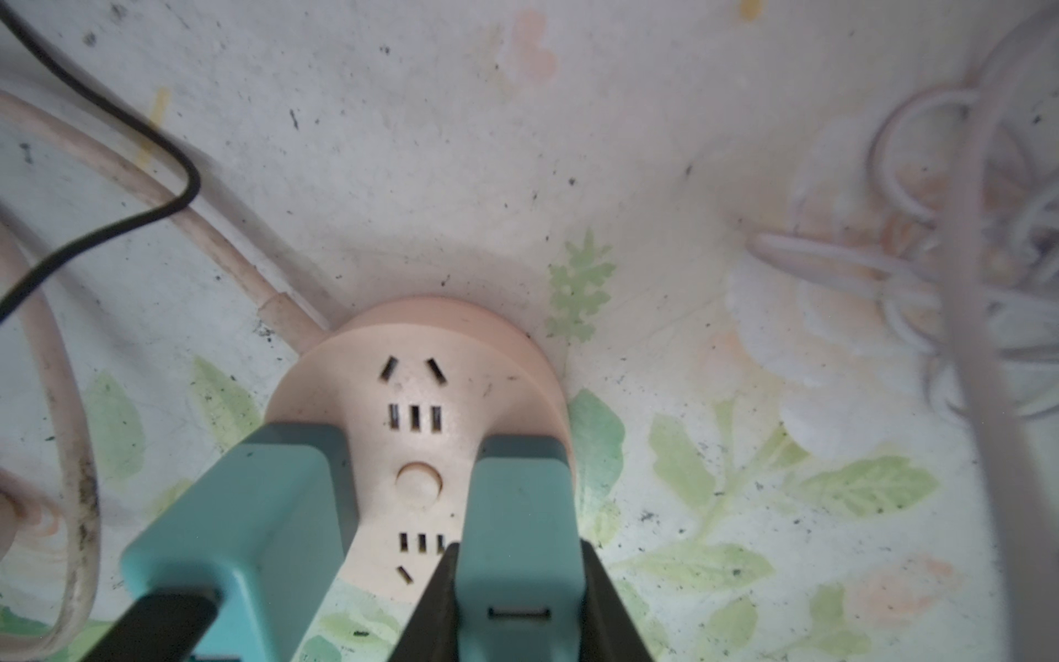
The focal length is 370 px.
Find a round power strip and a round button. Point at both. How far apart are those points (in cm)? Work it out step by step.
Round power strip: pixel (428, 375), depth ≈ 10.4 cm
Round button: pixel (417, 476), depth ≈ 11.1 cm
Difference across the image ≈ 2.9 cm
Depth difference = 11.1 - 10.4 = 0.7 cm
Total distance = sqrt(difference across the image^2 + depth difference^2) = sqrt(2.9^2 + 0.7^2) = 3.0 cm
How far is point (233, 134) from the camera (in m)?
0.109
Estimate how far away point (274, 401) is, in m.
0.107
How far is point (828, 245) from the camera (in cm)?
11.6
